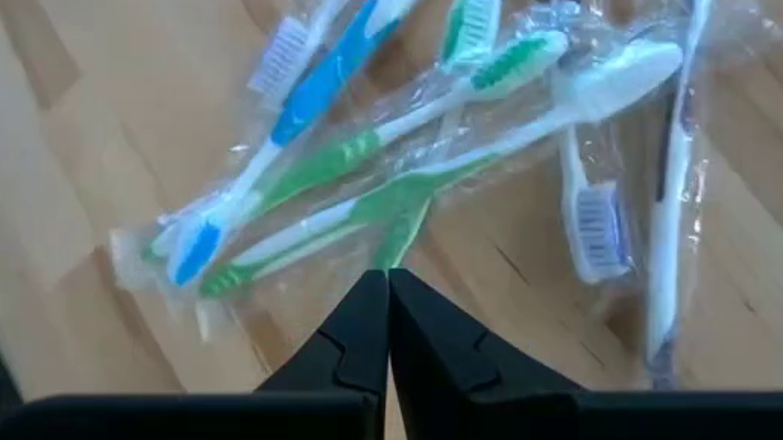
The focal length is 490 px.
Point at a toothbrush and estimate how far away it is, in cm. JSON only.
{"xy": [621, 79], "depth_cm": 13.4}
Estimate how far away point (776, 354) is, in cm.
14.1
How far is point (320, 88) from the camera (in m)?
0.172
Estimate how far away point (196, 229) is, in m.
0.180
